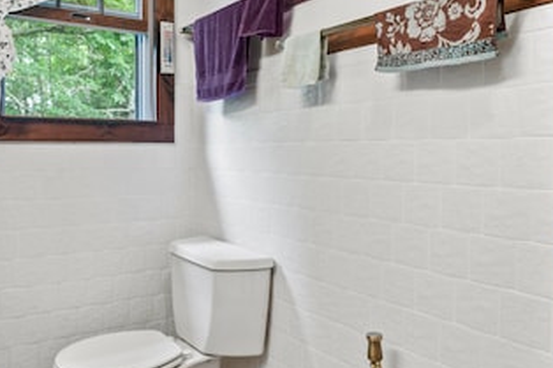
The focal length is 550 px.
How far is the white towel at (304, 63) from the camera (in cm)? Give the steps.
Endpoints: (305, 32), (305, 88)
Physical size ≈ 18.2 cm
Size in the image = 88 − 32 = 56 px
Distance from the camera = focal length × physical size ÷ size in the image = 550 × 18.2 ÷ 56 = 178.8 cm
